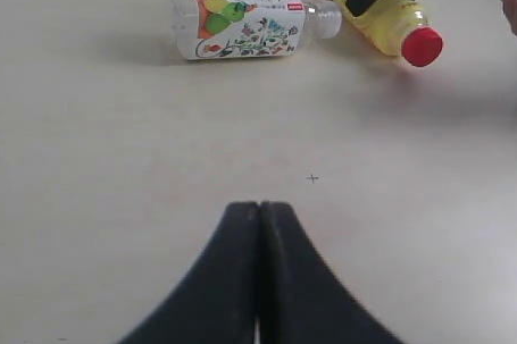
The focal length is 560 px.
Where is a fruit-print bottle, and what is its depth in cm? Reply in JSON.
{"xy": [246, 21], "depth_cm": 52.7}
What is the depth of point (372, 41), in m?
0.635
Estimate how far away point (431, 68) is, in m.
0.629
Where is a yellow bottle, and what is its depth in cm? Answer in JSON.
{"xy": [394, 24], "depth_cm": 59.9}
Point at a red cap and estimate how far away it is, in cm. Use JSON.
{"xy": [423, 45], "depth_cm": 58.8}
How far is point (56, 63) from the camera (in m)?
0.482
